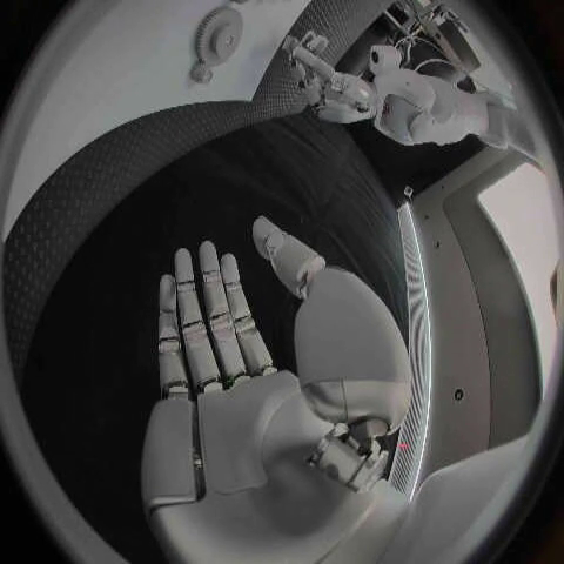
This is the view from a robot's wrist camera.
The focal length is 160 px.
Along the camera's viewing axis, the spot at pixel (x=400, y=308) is 1253 mm out.
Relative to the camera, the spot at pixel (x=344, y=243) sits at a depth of 928 mm.
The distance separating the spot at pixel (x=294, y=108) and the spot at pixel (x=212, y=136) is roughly 402 mm.
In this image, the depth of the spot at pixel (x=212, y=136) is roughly 232 mm.
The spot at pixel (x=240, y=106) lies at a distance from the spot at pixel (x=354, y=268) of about 906 mm.
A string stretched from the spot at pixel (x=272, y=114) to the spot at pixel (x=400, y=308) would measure 1616 mm.
